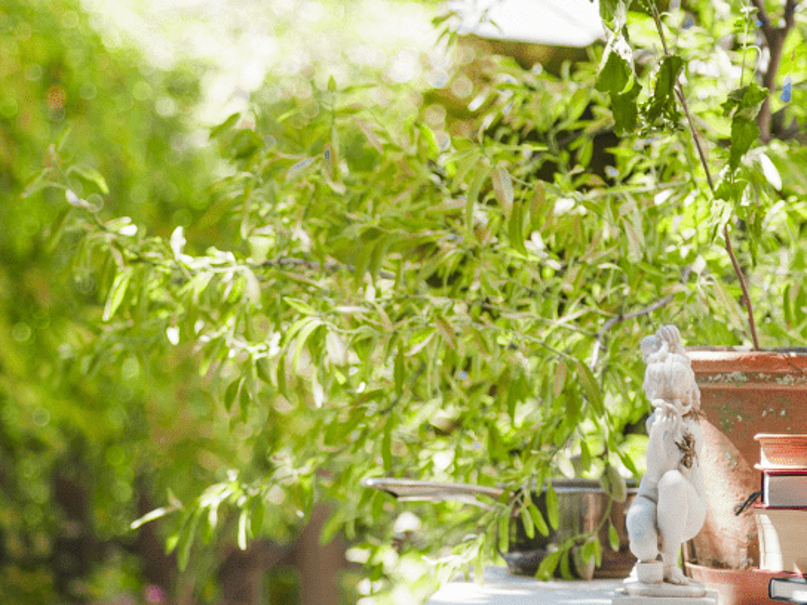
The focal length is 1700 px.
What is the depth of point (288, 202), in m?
1.50
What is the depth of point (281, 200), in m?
1.53
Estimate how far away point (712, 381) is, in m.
1.29
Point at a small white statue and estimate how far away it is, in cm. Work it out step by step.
Position in the image: (668, 472)
Edge pixels: (662, 596), (674, 326)
Size in the image = √((674 − 662)² + (596 − 326)²) = 270 px
Real size ≈ 19.7 cm
Depth = focal length × real size ÷ size in the image = 1700 × 19.7 ÷ 270 = 124.0 cm
